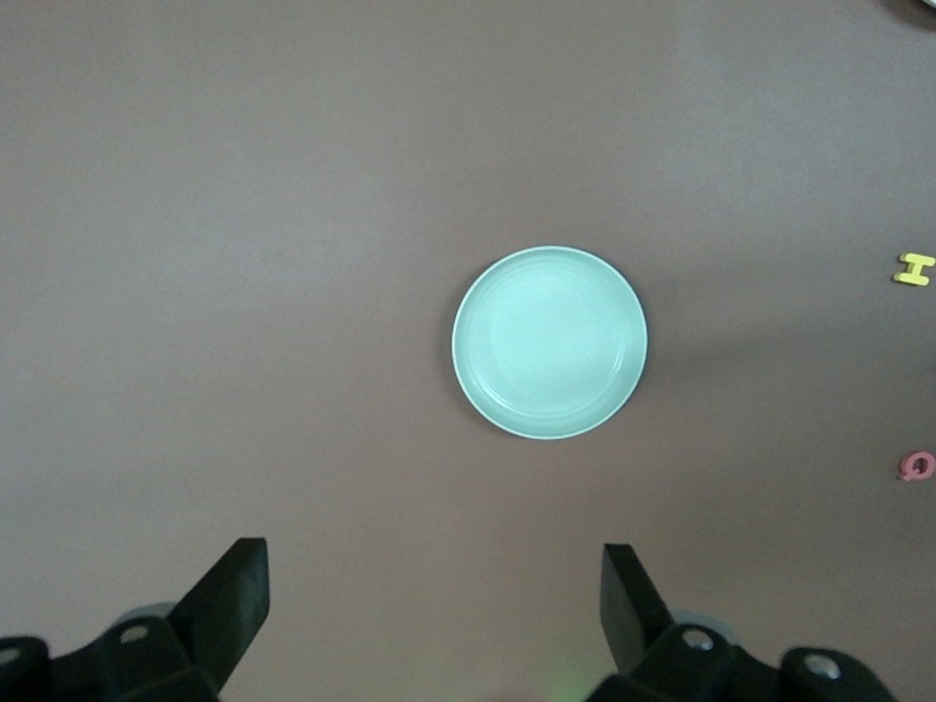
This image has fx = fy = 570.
Give me the width of the plate, please. I need it in centimeters. Leave out the unit.
Answer:
19.9
How far from the camera would you say the plate is in centimeters? Leave out the unit.
Answer:
59.5
